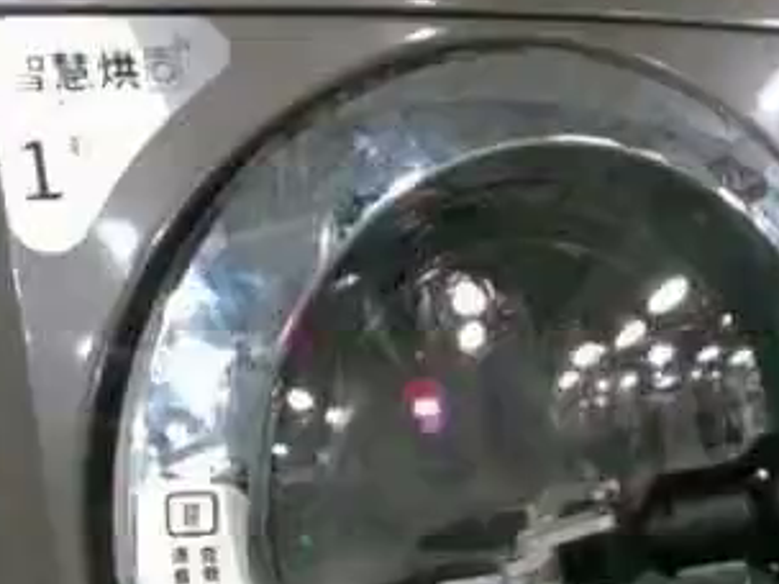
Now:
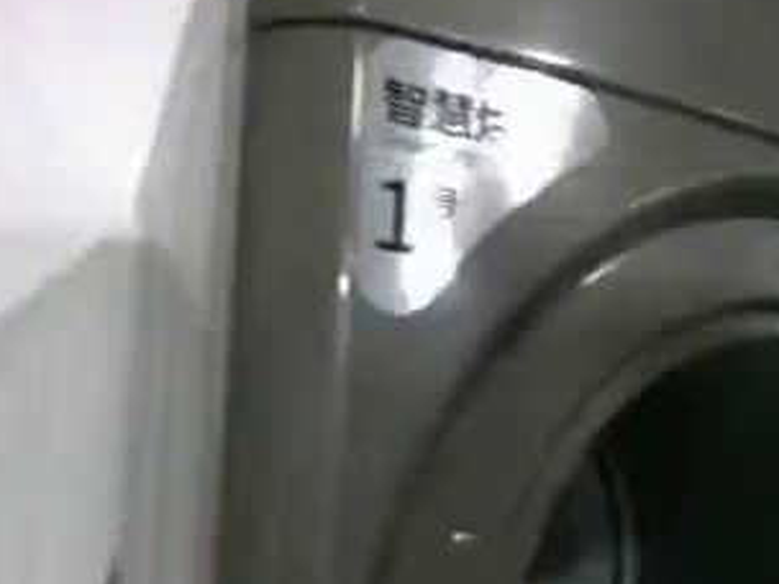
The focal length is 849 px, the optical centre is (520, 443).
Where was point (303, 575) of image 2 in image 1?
[32, 476]
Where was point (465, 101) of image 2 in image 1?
[82, 57]
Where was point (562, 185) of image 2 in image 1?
[193, 106]
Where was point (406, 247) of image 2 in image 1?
[54, 195]
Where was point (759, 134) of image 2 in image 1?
[400, 11]
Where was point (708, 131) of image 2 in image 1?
[338, 23]
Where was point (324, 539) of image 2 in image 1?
[41, 445]
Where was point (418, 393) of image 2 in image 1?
[96, 312]
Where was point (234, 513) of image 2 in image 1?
out of view
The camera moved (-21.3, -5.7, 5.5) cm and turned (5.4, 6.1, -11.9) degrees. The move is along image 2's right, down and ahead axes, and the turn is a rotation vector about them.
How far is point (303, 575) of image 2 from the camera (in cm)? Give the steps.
In image 1: (32, 476)
Lens distortion: small
Corrected for the turn = (32, 476) rotated by (-5.4, -6.1, 11.9) degrees = (-102, 442)
Parallax in x = -102 - 303 = -405 px
Pixels from centre = -102 - 520 = -622 px
Depth = (focal length * move right - pixels from centre * move ahead) / parallax = (849 * (-21.3) - (-622) * 5.5) / (-405) = (-18083.7 - (-3421)) / (-405) = -14662.7 / (-405) = 36.2 cm
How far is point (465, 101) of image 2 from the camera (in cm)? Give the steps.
In image 1: (82, 57)
Lens distortion: small
Corrected for the turn = (82, 57) rotated by (-5.4, -6.1, 11.9) degrees = (68, 40)
Parallax in x = 68 - 465 = -397 px
Pixels from centre = 68 - 520 = -452 px
Depth = (focal length * move right - pixels from centre * move ahead) / parallax = (849 * (-21.3) - (-452) * 5.5) / (-397) = (-18083.7 - (-2486)) / (-397) = -15597.7 / (-397) = 39.3 cm
